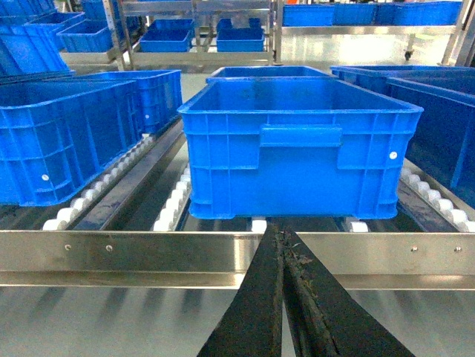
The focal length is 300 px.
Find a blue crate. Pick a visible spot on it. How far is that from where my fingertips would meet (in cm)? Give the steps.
Where the fingertips would meet: pixel (268, 250), depth ≈ 10.1 cm
Blue crate: pixel (289, 146), depth ≈ 39.6 cm
Ahead = object depth - fingertip depth = 39.6 - 10.1 = 29.5 cm
Right of the fingertips ≈ 5.4 cm
Down from the fingertips ≈ -7.1 cm
Total distance = sqrt(ahead^2 + right^2 + down^2) = sqrt(29.5^2 + 5.4^2 + (-7.1)^2) = 30.8 cm
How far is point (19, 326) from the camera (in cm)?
63.4
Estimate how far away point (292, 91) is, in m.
0.77
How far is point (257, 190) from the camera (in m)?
0.43
